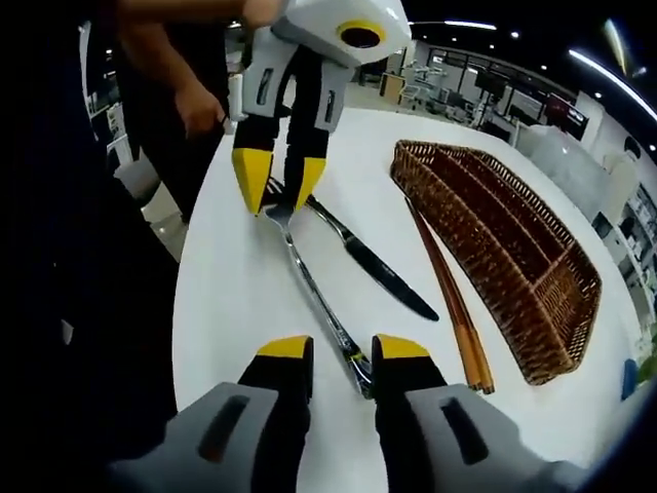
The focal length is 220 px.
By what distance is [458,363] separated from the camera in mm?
161

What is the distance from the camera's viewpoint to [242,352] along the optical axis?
0.153 metres

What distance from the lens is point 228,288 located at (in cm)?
19.7

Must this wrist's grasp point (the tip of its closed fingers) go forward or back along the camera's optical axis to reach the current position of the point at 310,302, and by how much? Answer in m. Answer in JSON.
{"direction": "forward", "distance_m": 0.072}

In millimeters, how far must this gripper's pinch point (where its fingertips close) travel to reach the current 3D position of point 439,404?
80

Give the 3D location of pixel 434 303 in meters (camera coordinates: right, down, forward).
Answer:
(0.101, 0.066, 0.207)

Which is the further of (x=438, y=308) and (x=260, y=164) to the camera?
(x=438, y=308)

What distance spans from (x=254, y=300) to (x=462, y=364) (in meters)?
0.213

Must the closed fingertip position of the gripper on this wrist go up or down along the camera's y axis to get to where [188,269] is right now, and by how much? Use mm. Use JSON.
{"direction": "up", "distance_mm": 22}

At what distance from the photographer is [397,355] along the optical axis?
89 mm

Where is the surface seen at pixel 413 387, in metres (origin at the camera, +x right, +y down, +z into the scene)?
(0.029, 0.058, 0.068)

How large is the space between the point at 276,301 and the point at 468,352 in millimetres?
194

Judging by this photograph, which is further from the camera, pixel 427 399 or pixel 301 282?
pixel 301 282

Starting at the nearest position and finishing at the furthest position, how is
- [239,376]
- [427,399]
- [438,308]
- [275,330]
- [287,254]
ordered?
[427,399]
[239,376]
[275,330]
[438,308]
[287,254]

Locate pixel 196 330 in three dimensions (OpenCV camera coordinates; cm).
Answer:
(-13.3, 8.3, 15.7)

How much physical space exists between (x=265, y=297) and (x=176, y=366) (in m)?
0.116

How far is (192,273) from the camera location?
200mm

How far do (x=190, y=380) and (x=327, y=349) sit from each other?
128 mm

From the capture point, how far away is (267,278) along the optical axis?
0.699 feet

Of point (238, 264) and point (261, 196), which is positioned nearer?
point (261, 196)

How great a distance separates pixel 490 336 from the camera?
0.585ft

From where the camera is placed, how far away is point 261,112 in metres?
0.129

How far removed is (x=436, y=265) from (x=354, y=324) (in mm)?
125

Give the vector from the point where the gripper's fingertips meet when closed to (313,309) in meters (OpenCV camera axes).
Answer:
(-0.035, 0.009, 0.067)

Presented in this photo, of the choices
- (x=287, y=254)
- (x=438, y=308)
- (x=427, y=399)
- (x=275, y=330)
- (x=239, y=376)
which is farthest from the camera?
(x=287, y=254)

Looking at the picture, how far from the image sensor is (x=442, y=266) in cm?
23.5

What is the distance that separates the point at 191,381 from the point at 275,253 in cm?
16.6
